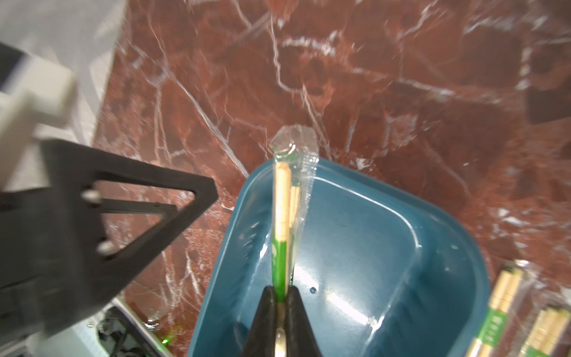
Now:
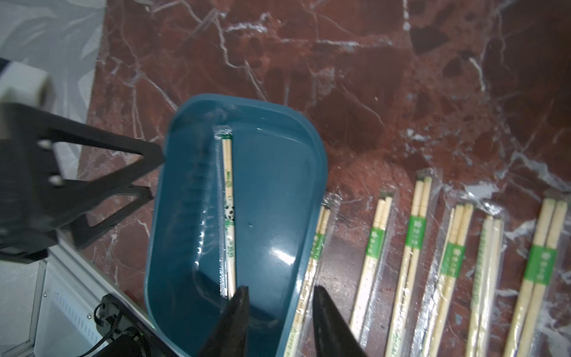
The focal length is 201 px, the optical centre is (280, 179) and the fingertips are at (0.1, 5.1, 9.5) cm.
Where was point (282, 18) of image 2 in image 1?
[357, 42]
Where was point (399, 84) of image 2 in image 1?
[499, 153]
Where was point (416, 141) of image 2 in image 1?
[509, 224]
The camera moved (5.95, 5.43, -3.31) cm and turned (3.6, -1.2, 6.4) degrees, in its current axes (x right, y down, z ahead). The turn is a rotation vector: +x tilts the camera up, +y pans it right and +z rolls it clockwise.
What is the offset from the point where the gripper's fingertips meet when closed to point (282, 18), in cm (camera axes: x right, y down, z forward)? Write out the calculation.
Same point in image 1: (357, 42)
Lens distortion: small
With the camera's turn undone = (357, 42) rotated by (-3.6, 1.2, -6.4) degrees = (344, 51)
Shift in x = 344 - 282 = 62 px
Pixels from centre = 344 - 280 = 64 px
Depth = (focal length · move right - pixels from centre · move ahead) / shift = (201 · 5.95 - 64 · (-3.31)) / 62 = (1195.95 - (-211.84)) / 62 = 1407.79 / 62 = 22.7 cm
Right of the camera ≈ 0.3 cm
Down from the camera ≈ -17.0 cm
Offset = (right, down, depth) - fingertips = (0.3, -17.0, 22.7) - (0.1, 5.1, 9.5) = (0.2, -22.1, 13.2) cm
Would closing now pinch that exact spot? no
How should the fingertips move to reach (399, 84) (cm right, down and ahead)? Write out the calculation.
Same point in image 1: (499, 153)
Lens distortion: small
With the camera's turn undone = (499, 153) rotated by (-3.6, 1.2, -6.4) degrees = (502, 141)
Shift in x = 502 - 399 = 103 px
Pixels from centre = 502 - 280 = 222 px
Depth = (focal length · move right - pixels from centre · move ahead) / shift = (201 · 5.95 - 222 · (-3.31)) / 103 = (1195.95 - (-734.82)) / 103 = 1930.77 / 103 = 18.7 cm
Right of the camera ≈ 11.1 cm
Down from the camera ≈ -8.3 cm
Offset = (right, down, depth) - fingertips = (11.1, -8.3, 18.7) - (0.1, 5.1, 9.5) = (11.0, -13.4, 9.2) cm
Would closing now pinch that exact spot? no
